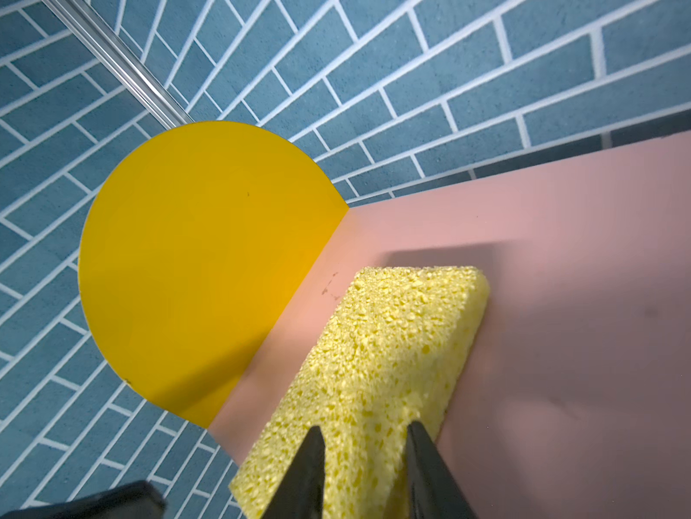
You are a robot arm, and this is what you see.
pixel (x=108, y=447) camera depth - 456 mm
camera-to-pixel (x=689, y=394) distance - 71 mm
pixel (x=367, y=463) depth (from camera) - 88 mm
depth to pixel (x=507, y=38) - 246 mm
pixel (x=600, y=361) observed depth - 88 mm
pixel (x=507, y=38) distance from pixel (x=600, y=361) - 264 mm
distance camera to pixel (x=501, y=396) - 100 mm
